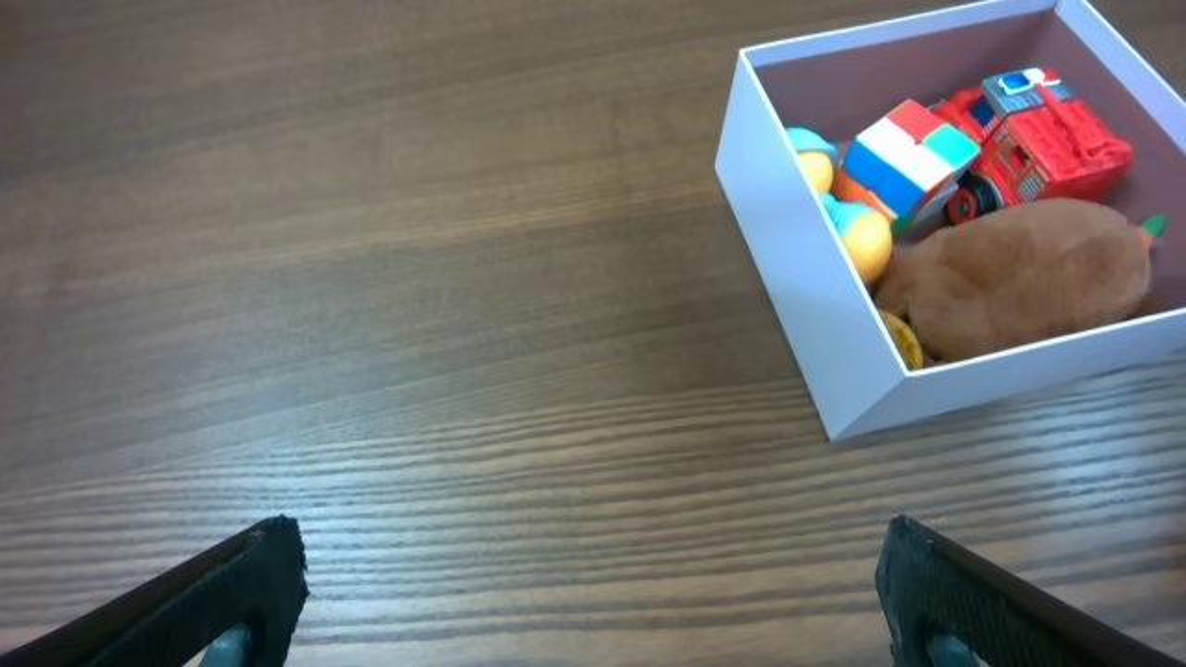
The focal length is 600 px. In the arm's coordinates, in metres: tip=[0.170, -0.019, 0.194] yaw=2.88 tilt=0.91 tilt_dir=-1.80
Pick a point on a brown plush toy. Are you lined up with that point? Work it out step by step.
Brown plush toy: at (1023, 276)
Going straight down, the gripper lands at: (610, 600)
Error right in the picture ≈ 0.193 m
Error up in the picture ≈ 0.136 m
Picture right, in the arm's axes = (cos(yaw), sin(yaw)) = (cos(2.88), sin(2.88)) = (-0.966, 0.259)
Picture up, in the arm's axes = (-sin(yaw), cos(yaw)) = (-0.259, -0.966)
Move = error right × picture right + error up × picture up = 0.193 × (-0.966, 0.259) + 0.136 × (-0.259, -0.966) = (-0.222, -0.081) m
Goal = tip + move = (0.170, -0.019) + (-0.222, -0.081) = (-0.052, -0.100) m
Distance to move = √((-0.222)² + (-0.081)²) = 0.236 m
Lined up (within 0.02 m)? 0.236 ≥ 0.02, so no
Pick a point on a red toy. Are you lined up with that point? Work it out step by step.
Red toy: at (1051, 151)
Going straight down, the gripper lands at: (610, 600)
Error right in the picture ≈ 0.226 m
Error up in the picture ≈ 0.207 m
Picture right, in the arm's axes = (cos(yaw), sin(yaw)) = (cos(2.88), sin(2.88)) = (-0.966, 0.259)
Picture up, in the arm's axes = (-sin(yaw), cos(yaw)) = (-0.259, -0.966)
Move = error right × picture right + error up × picture up = 0.226 × (-0.966, 0.259) + 0.207 × (-0.259, -0.966) = (-0.272, -0.141) m
Goal = tip + move = (0.170, -0.019) + (-0.272, -0.141) = (-0.102, -0.160) m
Distance to move = √((-0.272)² + (-0.141)²) = 0.306 m
Lined up (within 0.02 m)? 0.306 ≥ 0.02, so no
